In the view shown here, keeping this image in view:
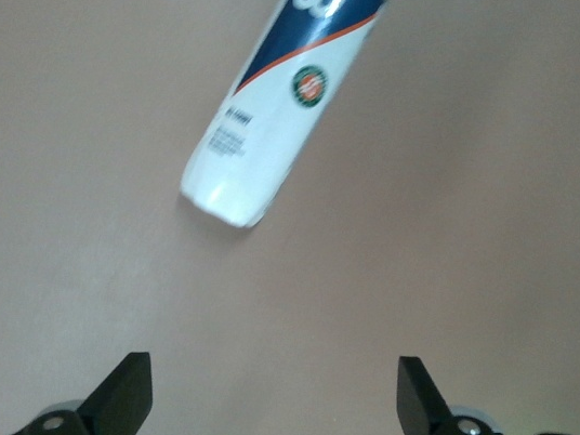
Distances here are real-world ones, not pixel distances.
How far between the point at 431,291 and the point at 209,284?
229 mm

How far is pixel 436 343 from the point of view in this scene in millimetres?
451

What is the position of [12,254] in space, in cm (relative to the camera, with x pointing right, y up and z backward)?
(-23.8, -3.2, -36.3)

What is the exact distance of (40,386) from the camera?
0.388 m

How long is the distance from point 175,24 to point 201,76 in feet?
0.149

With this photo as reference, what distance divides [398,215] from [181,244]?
21.1cm

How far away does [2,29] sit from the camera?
331 millimetres

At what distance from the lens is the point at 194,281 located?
1.293 feet

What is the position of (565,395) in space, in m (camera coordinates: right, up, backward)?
(0.336, -0.217, -0.496)

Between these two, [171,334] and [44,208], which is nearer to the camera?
[44,208]

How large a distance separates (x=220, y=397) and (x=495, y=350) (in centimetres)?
30.8

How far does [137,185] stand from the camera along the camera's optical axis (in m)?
0.370

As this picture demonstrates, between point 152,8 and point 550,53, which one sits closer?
point 152,8

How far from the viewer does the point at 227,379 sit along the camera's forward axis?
41.8cm

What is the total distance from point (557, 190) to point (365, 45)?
26.1cm

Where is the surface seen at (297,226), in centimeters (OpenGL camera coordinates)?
(0.7, -0.9, -40.1)

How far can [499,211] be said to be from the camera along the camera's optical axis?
1.424 feet

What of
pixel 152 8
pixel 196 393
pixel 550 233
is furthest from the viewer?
pixel 550 233

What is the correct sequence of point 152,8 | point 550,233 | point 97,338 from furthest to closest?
point 550,233, point 97,338, point 152,8

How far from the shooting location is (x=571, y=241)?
0.456 m

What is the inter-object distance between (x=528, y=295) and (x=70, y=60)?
508mm

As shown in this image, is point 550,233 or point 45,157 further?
point 550,233

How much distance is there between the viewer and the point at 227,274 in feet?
1.305
